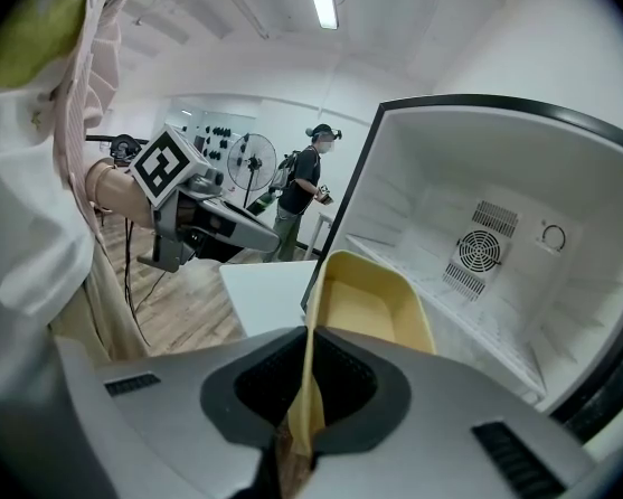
In terms of depth, which comes first from the camera: the container at (376, 306) or the point at (379, 170)? Answer: The container at (376, 306).
what depth is the point at (210, 270) at Answer: 146.5 centimeters.
Can you tell how far the point at (311, 335) is from the camera? Answer: 8.8 centimeters.
Where along the depth axis is the point at (205, 284), counting from the camera? Answer: 129.4 centimeters.
Where along the depth axis is the point at (243, 111), counting from the camera? Answer: 282.1 centimeters.
Tell me the distance from the viewpoint to the point at (294, 133). Answer: 223.6 centimeters.
